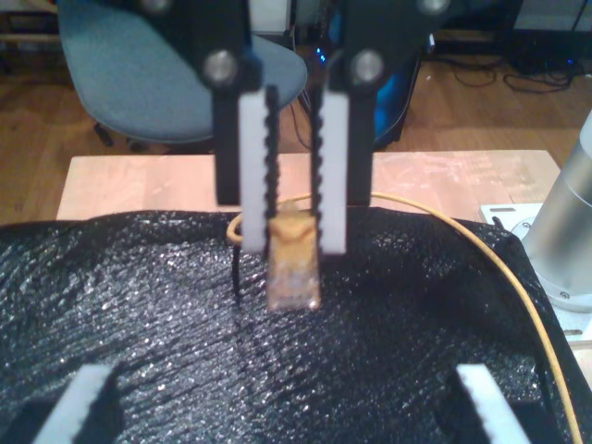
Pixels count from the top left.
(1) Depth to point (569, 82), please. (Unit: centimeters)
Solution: roughly 243.8 centimeters
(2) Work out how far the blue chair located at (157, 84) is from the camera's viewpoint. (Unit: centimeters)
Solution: roughly 126.3 centimeters
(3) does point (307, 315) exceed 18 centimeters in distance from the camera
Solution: yes
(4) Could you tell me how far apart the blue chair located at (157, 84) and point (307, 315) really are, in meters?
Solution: roughly 0.967 meters
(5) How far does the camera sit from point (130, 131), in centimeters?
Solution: roughly 117.1 centimeters
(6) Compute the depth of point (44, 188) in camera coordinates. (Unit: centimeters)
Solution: roughly 175.5 centimeters
